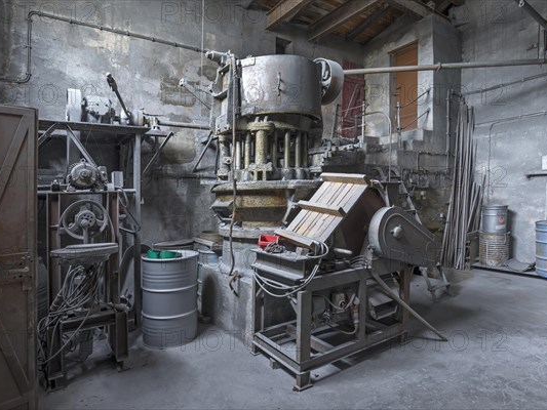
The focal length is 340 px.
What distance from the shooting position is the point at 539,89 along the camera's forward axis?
241 inches

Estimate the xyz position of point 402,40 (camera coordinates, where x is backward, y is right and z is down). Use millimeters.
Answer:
(-7222, 2701, -3450)

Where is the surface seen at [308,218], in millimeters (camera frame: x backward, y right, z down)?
(-2930, 297, 119)

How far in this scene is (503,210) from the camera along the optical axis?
6168 millimetres

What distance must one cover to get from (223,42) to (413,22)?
4.05 metres

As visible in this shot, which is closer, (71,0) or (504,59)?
(71,0)

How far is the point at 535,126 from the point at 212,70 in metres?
5.70

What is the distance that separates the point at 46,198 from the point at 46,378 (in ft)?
4.86

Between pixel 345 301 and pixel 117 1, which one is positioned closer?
pixel 345 301

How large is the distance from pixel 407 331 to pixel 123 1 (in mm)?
5614

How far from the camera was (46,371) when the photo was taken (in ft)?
7.96

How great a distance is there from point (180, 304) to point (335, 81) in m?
2.87

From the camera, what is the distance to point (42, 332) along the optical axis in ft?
8.38

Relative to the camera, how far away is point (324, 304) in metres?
2.77

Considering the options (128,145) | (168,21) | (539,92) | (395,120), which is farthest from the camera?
(395,120)

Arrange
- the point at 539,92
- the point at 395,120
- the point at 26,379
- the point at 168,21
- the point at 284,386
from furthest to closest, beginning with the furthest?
1. the point at 395,120
2. the point at 539,92
3. the point at 168,21
4. the point at 284,386
5. the point at 26,379

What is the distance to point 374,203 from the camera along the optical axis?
3.07 meters

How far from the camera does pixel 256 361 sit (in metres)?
2.88

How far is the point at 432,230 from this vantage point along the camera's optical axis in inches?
250

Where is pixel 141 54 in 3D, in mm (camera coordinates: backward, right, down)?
(-4942, -1953, -2214)

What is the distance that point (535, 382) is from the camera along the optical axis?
2624mm

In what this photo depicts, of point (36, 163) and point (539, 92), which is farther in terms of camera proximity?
point (539, 92)

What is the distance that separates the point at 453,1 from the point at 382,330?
278 inches
